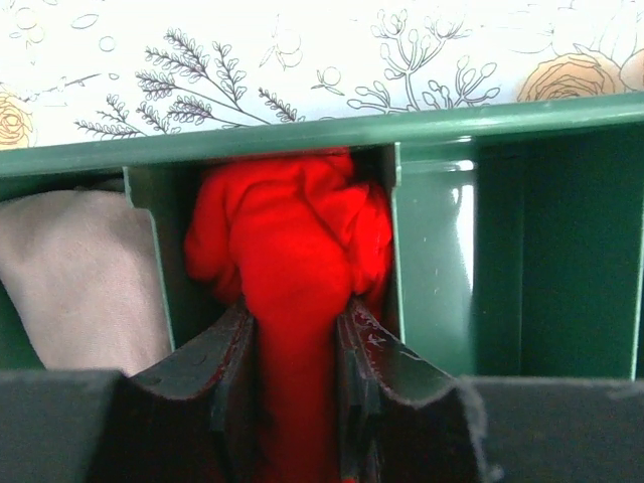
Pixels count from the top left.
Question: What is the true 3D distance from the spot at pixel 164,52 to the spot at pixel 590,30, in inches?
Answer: 6.2 in

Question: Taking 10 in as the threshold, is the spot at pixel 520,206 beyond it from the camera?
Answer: nope

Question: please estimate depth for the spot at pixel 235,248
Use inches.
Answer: 4.5 in

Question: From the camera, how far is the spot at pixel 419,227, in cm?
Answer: 17.1 cm

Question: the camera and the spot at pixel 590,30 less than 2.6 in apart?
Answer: nope

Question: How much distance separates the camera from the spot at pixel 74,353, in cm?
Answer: 12.5 cm

